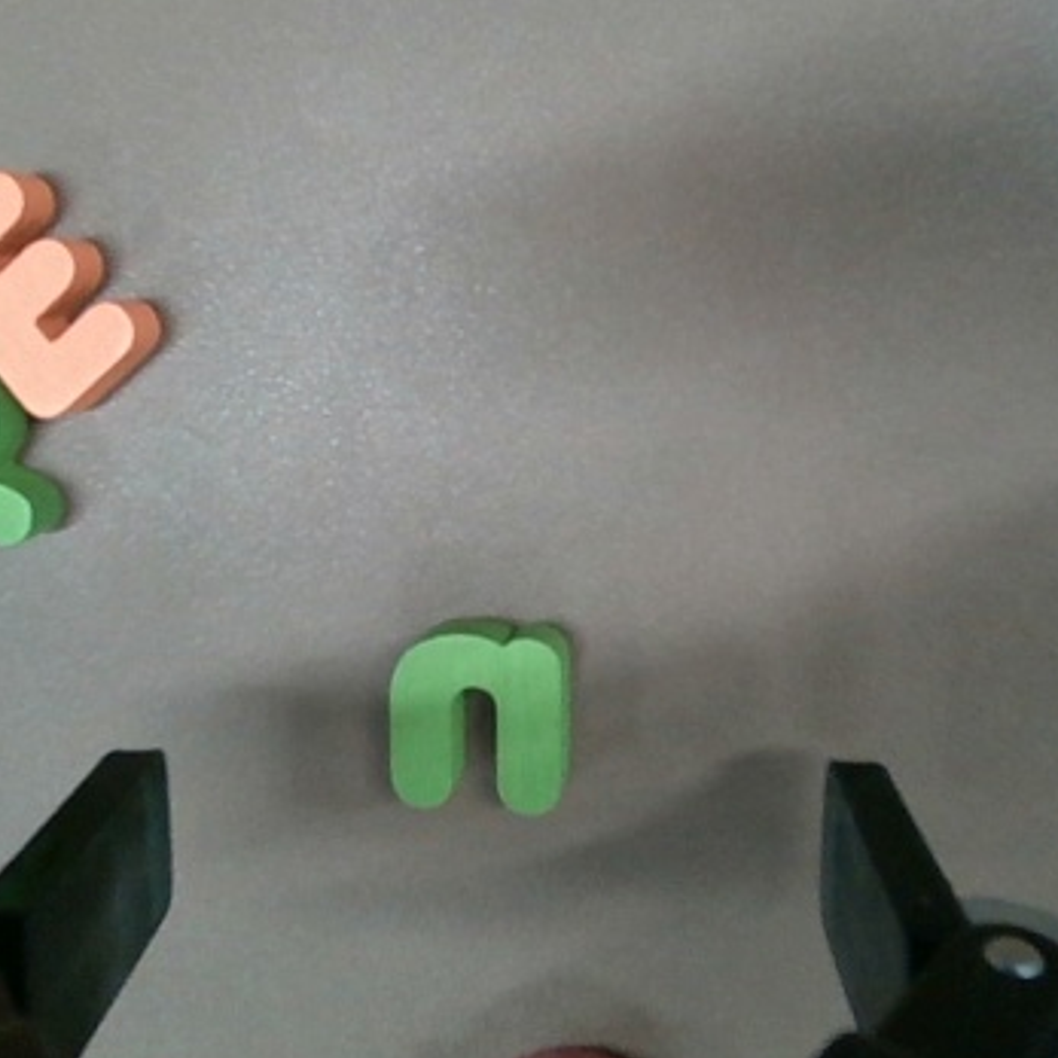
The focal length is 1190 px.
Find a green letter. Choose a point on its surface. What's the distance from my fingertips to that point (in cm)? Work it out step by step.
Where the fingertips would meet: pixel (496, 822), depth ≈ 16.4 cm
Green letter: pixel (516, 666), depth ≈ 15.5 cm
Forward = object depth − fingertip depth = 15.5 − 16.4 = -0.9 cm
Right of the fingertips ≈ 0.3 cm
Down from the fingertips ≈ -2.4 cm
Distance = √(forward² + right² + down²) = √((-0.9)² + 0.3² + (-2.4)²) = 2.6 cm
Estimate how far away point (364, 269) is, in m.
0.162
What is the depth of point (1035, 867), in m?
0.156
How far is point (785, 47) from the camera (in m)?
0.152
